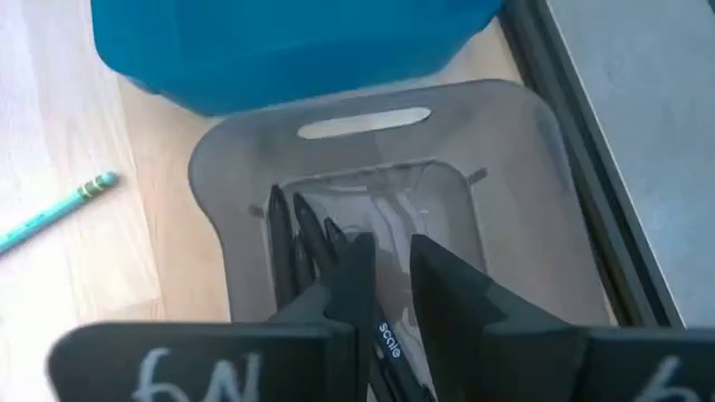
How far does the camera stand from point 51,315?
0.191 m

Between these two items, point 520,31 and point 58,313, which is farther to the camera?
point 520,31

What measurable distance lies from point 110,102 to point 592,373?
0.257m

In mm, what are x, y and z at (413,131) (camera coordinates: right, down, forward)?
(33, -39, 212)

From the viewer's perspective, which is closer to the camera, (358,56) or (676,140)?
(358,56)

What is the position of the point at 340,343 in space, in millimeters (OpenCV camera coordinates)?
(-2, 19, 46)

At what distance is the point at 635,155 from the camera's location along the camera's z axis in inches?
8.43

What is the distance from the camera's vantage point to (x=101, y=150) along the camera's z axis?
20.7 cm

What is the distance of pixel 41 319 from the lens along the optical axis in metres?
0.191

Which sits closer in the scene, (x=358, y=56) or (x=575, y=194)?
(x=358, y=56)

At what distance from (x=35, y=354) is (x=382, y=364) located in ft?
0.598

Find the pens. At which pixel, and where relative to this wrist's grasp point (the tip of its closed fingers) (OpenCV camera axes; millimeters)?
[298, 246], offset (-43, 8, 89)

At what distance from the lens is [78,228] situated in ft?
0.655

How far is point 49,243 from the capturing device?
0.198 m

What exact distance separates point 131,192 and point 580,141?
0.840 ft

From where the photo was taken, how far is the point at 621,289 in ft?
0.635

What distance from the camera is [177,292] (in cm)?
19.5

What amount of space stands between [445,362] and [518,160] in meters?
0.162
